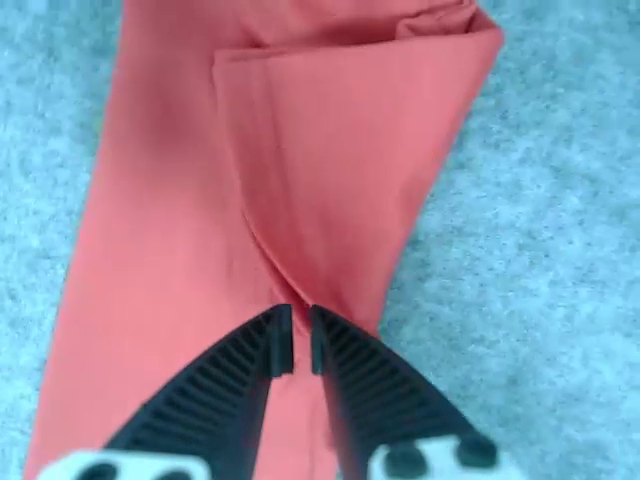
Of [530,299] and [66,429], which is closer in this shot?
[530,299]

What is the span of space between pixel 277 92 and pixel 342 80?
0.023 m

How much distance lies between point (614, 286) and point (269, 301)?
139 mm

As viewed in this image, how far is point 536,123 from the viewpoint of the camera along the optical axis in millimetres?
167

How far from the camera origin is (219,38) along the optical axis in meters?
0.155

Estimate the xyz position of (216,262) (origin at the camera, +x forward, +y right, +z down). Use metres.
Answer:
(0.180, -0.041, 0.008)

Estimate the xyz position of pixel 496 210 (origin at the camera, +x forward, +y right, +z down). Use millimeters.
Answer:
(178, 70, -12)

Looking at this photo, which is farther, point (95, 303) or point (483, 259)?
point (95, 303)

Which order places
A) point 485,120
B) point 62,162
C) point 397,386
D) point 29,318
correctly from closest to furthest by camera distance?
point 397,386
point 485,120
point 62,162
point 29,318

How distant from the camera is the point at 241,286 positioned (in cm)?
18.1

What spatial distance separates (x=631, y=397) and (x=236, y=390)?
0.186m

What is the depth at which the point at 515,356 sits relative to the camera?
195mm

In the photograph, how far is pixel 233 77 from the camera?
0.157 meters

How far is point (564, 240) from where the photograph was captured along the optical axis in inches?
7.04

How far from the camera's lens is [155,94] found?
6.43 inches

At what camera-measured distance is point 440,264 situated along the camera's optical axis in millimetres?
186

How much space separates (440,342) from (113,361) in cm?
14.6

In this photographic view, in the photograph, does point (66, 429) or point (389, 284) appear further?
point (66, 429)

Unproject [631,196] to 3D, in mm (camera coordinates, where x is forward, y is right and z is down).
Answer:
(172, 119, -17)

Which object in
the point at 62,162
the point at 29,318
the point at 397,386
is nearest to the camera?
the point at 397,386

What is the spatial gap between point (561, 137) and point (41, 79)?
20.2 cm

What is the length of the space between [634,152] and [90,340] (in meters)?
0.241

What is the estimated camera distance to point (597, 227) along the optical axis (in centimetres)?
17.6
